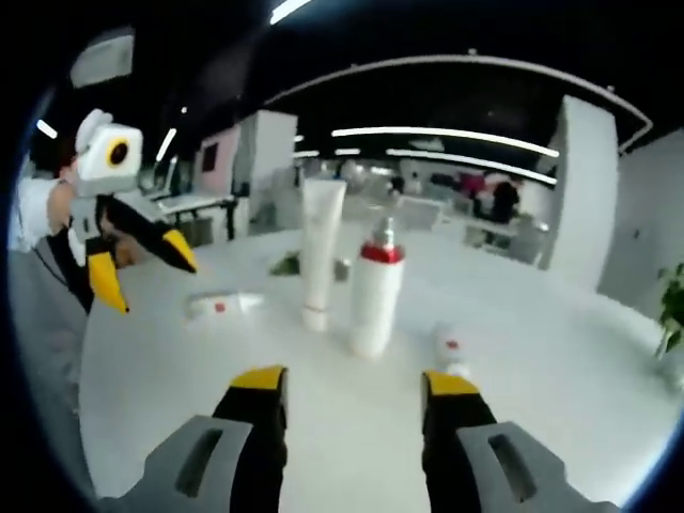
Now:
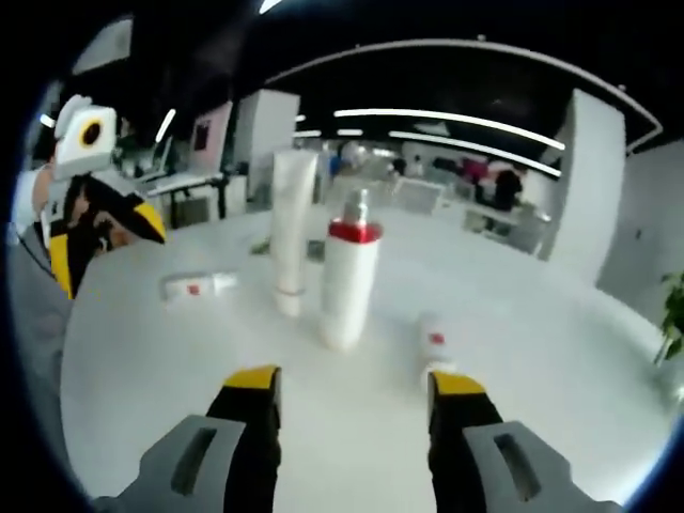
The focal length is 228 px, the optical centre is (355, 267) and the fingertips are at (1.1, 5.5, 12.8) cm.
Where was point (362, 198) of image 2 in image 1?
[389, 225]
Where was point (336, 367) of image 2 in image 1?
[366, 375]
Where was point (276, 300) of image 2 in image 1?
[303, 317]
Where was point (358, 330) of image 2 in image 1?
[385, 343]
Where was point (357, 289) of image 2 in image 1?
[384, 305]
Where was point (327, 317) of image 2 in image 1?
[357, 332]
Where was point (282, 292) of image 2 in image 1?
[310, 309]
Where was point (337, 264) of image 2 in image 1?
[366, 283]
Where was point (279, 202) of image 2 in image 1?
[310, 227]
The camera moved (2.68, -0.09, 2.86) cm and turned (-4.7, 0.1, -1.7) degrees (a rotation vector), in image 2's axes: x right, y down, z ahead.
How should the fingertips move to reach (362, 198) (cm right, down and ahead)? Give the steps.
In image 1: (389, 225)
Lens distortion: small
Without the rotation = (389, 225) rotated by (4.7, -0.1, 1.7) degrees = (391, 206)
Parallax in x = 391 − 362 = 29 px
Pixels from centre = 391 − 355 = 36 px
Depth = (focal length × move right − pixels from centre × move ahead) / parallax = (228 × 2.68 − 36 × 2.86) / 29 = (611.04 − 102.96) / 29 = 508.08 / 29 = 17.5 cm
Right of the camera ≈ 0.6 cm
Down from the camera ≈ -5.5 cm
Offset = (right, down, depth) − fingertips = (0.6, -5.5, 17.5) − (1.1, 5.5, 12.8) = (-0.5, -11.0, 4.7) cm
Is that point where the fingertips would close? no
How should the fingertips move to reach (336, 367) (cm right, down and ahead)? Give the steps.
In image 1: (366, 375)
Lens distortion: too large to triangulate
Depth ≈ 20.3 cm
Right of the camera ≈ -1.9 cm
Down from the camera ≈ 9.5 cm
Offset = (right, down, depth) − fingertips = (-1.9, 9.5, 20.3) − (1.1, 5.5, 12.8) = (-3.0, 4.0, 7.5) cm
Is that point where the fingertips would close? no
